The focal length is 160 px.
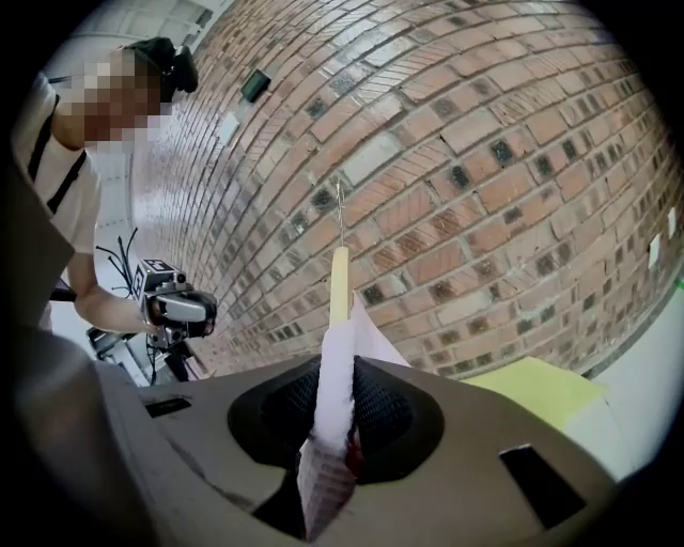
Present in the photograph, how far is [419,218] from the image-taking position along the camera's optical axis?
0.916 ft

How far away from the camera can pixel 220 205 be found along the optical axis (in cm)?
46.9

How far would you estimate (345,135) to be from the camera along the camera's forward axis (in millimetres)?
266

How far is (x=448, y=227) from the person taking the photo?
0.264 metres

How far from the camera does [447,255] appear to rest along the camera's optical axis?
28.2 centimetres

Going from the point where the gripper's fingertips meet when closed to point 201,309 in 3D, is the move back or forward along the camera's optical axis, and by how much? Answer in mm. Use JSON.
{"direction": "forward", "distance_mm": 81}

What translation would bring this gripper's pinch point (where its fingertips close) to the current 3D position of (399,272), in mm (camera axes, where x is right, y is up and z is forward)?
(129, 56, 225)

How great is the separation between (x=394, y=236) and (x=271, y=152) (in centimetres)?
36.8

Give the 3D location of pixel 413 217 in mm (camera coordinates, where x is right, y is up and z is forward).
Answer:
(135, 108, 283)

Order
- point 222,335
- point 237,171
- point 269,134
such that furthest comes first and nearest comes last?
point 222,335 → point 237,171 → point 269,134

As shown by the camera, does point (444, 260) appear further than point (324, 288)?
No

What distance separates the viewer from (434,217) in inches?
10.55

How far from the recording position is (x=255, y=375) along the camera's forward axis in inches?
2.63

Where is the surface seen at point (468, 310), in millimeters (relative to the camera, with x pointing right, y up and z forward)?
(279, -80, 297)

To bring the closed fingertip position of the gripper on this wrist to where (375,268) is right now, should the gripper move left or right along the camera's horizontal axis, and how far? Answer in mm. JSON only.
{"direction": "right", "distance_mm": 81}

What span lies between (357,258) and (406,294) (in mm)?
136

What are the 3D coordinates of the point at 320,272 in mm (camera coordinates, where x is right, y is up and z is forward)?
(-55, 3, 407)

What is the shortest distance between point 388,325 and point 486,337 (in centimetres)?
25.0

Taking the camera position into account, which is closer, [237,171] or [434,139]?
[434,139]

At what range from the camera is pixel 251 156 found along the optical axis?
357mm

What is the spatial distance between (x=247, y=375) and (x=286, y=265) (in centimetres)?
39.9

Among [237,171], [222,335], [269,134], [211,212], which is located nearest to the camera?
[269,134]

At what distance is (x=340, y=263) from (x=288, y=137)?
0.386 meters

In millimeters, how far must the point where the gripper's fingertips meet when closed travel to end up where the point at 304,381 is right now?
31

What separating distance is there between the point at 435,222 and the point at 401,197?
8.0 cm

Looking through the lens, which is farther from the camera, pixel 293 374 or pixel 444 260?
pixel 444 260

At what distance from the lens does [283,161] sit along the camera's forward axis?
0.333m
